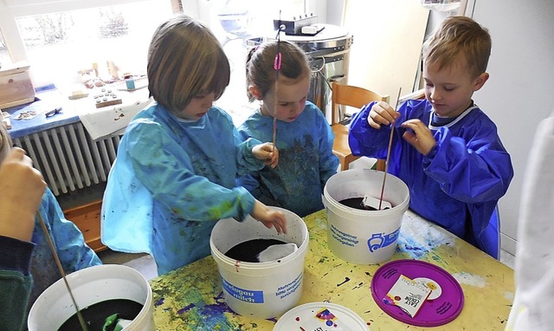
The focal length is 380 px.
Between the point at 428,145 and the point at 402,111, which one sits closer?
the point at 428,145

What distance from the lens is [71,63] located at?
235cm

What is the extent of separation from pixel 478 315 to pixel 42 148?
2190 mm

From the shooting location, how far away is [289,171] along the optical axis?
3.95 feet

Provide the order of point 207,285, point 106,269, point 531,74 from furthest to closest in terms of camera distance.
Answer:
point 531,74 > point 207,285 > point 106,269

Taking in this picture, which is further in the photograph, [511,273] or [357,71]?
[357,71]

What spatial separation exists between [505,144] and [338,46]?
1027mm

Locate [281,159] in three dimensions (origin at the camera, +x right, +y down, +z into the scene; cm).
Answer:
(1, -2, 120)

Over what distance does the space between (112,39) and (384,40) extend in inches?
69.8

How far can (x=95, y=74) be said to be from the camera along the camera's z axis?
239 cm

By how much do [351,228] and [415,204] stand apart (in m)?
0.35

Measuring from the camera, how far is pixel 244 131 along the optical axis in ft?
3.91

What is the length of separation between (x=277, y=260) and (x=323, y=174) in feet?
1.95

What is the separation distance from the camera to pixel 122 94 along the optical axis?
2172mm

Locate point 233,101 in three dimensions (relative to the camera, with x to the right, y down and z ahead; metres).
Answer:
(-0.28, -0.41, 2.45)

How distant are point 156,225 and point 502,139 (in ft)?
5.65

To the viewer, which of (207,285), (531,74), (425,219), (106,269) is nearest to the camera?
(106,269)

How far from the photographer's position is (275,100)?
1096 mm

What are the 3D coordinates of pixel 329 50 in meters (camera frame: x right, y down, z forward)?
(0.30, -0.66, 2.19)

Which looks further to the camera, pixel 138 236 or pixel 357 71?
pixel 357 71

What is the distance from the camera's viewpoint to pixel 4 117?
1.89m

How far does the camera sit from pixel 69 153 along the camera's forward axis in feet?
7.07

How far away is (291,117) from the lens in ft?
3.76
